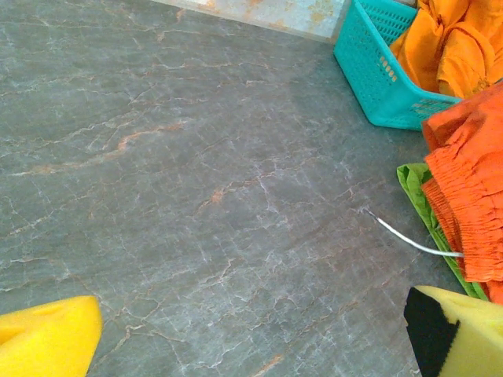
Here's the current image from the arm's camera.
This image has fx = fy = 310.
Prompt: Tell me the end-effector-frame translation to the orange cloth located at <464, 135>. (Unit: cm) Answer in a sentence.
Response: It's 26.1 cm to the right, 3.3 cm down and 30.3 cm forward in the gripper's frame.

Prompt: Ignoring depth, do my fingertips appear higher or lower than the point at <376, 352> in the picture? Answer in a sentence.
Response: The fingertips are higher in the picture.

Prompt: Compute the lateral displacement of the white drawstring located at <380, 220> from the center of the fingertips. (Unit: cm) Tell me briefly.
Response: 17.3 cm to the right or so.

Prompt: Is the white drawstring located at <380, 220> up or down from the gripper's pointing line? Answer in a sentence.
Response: You'd move down.

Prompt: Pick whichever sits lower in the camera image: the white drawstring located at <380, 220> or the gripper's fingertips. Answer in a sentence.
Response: The gripper's fingertips are lower in the camera image.

